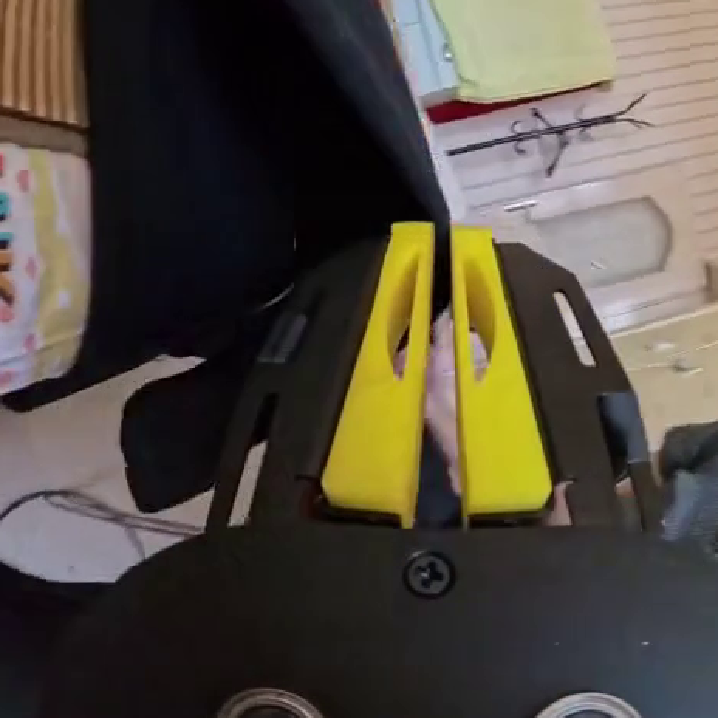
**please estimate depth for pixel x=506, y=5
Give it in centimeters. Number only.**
160.2

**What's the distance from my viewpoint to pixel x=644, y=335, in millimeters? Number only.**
1509

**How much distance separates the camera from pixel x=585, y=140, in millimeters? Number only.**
2001

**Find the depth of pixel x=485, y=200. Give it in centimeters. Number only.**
232.5

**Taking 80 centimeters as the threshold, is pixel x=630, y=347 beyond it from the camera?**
Yes.

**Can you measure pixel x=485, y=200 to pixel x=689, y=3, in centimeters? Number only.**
194.2

